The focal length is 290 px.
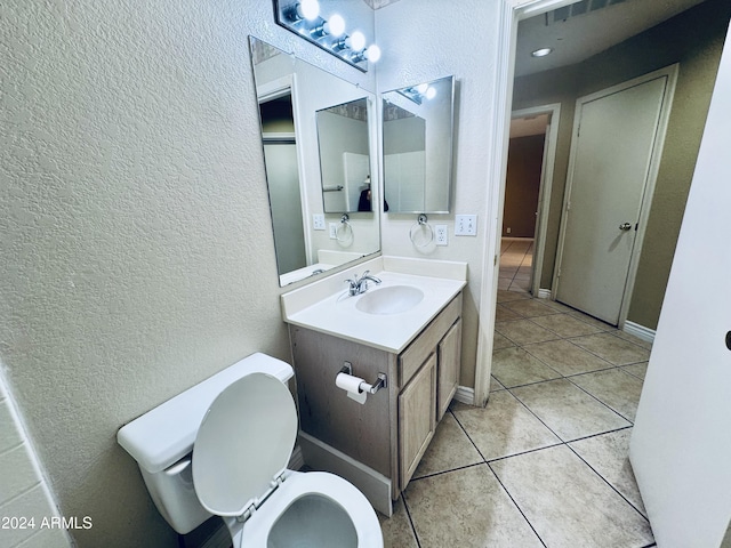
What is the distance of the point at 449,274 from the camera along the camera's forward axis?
1670mm

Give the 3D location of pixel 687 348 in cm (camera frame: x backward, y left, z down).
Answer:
(-100, -111, 26)

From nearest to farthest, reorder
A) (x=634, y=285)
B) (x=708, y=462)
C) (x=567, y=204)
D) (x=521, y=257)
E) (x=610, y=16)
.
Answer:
1. (x=708, y=462)
2. (x=610, y=16)
3. (x=634, y=285)
4. (x=567, y=204)
5. (x=521, y=257)

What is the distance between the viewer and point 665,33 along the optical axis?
7.18 feet

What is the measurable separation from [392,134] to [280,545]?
74.3 inches

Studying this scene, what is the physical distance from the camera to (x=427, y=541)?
1.12m

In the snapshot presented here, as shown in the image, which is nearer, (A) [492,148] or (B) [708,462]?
(B) [708,462]

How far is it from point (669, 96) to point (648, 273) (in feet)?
4.46

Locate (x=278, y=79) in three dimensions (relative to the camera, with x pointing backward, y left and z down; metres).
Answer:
(-1.15, 0.35, -0.77)

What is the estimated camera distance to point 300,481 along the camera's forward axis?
955 mm

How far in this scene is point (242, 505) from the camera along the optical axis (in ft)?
2.81

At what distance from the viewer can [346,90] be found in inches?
59.9

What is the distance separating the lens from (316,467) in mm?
1407

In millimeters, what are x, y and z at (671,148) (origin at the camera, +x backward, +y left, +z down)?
(-2234, -2343, -959)

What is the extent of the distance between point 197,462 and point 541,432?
5.54ft

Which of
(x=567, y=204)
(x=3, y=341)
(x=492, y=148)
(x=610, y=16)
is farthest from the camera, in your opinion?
(x=567, y=204)

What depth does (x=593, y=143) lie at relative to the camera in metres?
2.78

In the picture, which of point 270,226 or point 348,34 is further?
point 348,34

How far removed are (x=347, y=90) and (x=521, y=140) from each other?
680 centimetres

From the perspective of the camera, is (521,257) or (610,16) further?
(521,257)

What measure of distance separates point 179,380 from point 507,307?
3.20 m

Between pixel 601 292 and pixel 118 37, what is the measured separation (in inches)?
145

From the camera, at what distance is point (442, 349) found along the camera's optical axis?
142 cm
